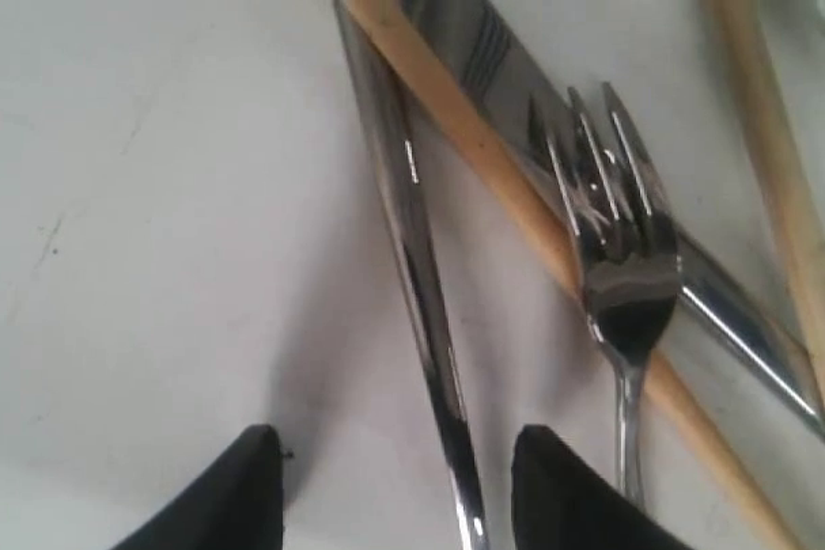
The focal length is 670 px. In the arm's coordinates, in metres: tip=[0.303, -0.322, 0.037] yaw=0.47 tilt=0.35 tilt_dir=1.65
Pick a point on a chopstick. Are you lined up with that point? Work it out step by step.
Chopstick: at (772, 145)
Going straight down, the gripper lands at: (391, 462)
Error right in the picture ≈ 0.072 m
Error up in the picture ≈ 0.061 m
Picture right, in the arm's axes = (cos(yaw), sin(yaw)) = (cos(0.47), sin(0.47)) = (0.892, 0.453)
Picture up, in the arm's axes = (-sin(yaw), cos(yaw)) = (-0.453, 0.892)
Move = error right × picture right + error up × picture up = 0.072 × (0.892, 0.453) + 0.061 × (-0.453, 0.892) = (0.037, 0.087) m
New position = tip + move = (0.303, -0.322) + (0.037, 0.087) = (0.340, -0.235) m
Length of the move = √(0.037² + 0.087²) = 0.095 m
Lined up (within 0.02 m)? 0.095 ≥ 0.02, so no
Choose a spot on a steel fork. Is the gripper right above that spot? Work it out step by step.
Steel fork: at (624, 236)
Going straight down, the gripper lands at: (391, 462)
Error right in the picture ≈ 0.040 m
Error up in the picture ≈ 0.043 m
Picture right, in the arm's axes = (cos(yaw), sin(yaw)) = (cos(0.47), sin(0.47)) = (0.892, 0.453)
Picture up, in the arm's axes = (-sin(yaw), cos(yaw)) = (-0.453, 0.892)
Move = error right × picture right + error up × picture up = 0.040 × (0.892, 0.453) + 0.043 × (-0.453, 0.892) = (0.016, 0.056) m
New position = tip + move = (0.303, -0.322) + (0.016, 0.056) = (0.319, -0.266) m
Length of the move = √(0.016² + 0.056²) = 0.058 m
Lined up (within 0.02 m)? 0.058 ≥ 0.02, so no
